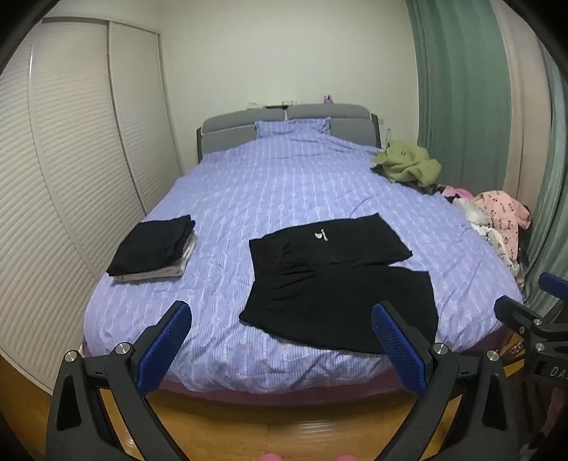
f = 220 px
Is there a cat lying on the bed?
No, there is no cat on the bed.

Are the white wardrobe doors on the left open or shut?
They are shut.

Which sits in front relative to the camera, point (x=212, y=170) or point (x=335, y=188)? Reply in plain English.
Point (x=335, y=188) is nearer.

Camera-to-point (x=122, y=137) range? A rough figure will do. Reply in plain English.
Its depth is about 1.4 m.

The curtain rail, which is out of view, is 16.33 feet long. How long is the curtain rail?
The curtain rail is 16.33 feet long.

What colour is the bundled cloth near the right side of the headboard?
The bundled cloth is olive green.

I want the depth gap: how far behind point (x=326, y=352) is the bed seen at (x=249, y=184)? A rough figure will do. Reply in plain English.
0.7 m farther.

